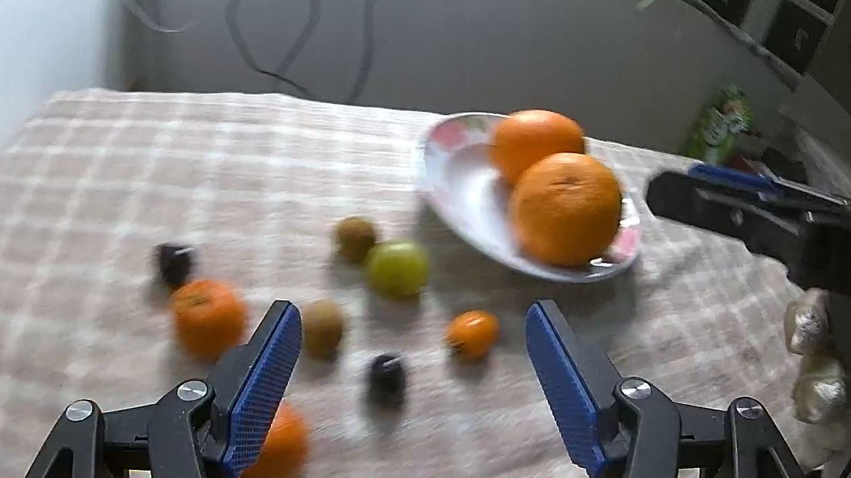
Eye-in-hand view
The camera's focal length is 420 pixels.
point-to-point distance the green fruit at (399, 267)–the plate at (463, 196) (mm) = 97
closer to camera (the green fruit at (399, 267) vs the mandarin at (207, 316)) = mandarin
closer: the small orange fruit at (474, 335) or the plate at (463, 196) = small orange fruit
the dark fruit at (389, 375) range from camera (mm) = 176
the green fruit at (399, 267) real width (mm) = 36
